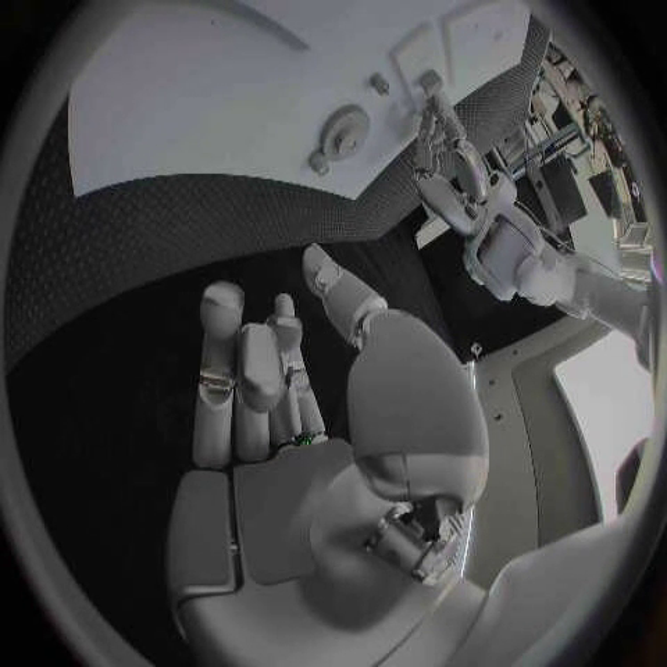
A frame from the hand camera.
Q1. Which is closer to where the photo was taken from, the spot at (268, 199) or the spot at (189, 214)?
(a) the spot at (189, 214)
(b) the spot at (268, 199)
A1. (a) the spot at (189, 214)

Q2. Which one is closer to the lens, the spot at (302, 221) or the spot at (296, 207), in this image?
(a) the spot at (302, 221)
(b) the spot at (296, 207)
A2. (b) the spot at (296, 207)

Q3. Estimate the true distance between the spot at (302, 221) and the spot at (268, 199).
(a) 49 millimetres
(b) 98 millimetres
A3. (b) 98 millimetres

